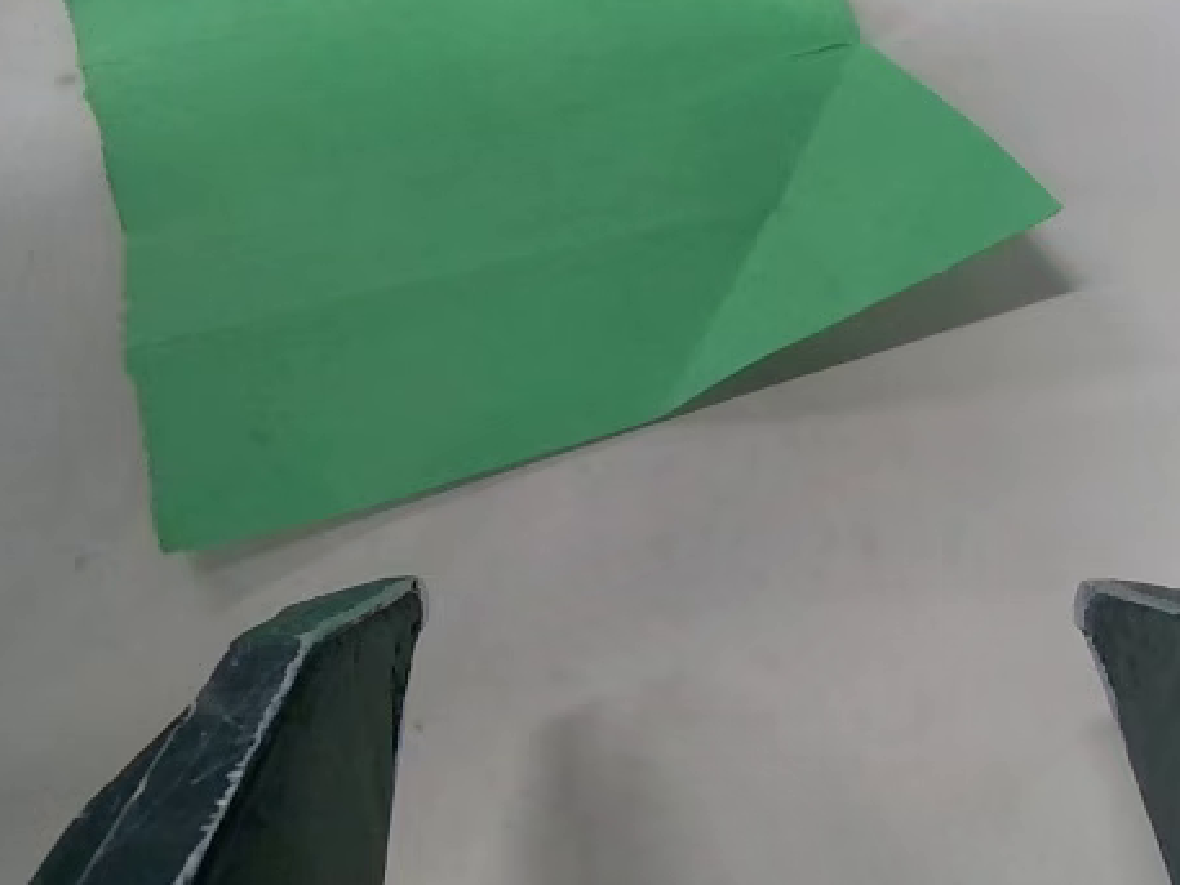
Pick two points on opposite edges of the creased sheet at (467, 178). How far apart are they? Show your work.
True span: about 15.1 cm
Edge pixels: (125, 242), (932, 93)
Span in pixels = sqrt((932 - 125)^2 + (242 - 93)^2) = 821 px
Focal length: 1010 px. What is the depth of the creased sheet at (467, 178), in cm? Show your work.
Distance = focal length * true span / span in pixels = 1010 * 15.1 / 821 = 18.6 cm
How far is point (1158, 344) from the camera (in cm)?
16.2
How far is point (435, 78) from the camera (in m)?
0.199
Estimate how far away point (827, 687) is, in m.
0.132
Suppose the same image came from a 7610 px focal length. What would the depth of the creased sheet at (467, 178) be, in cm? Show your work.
Distance = focal length * true span / span in pixels = 7610 * 15.1 / 821 = 140.0 cm
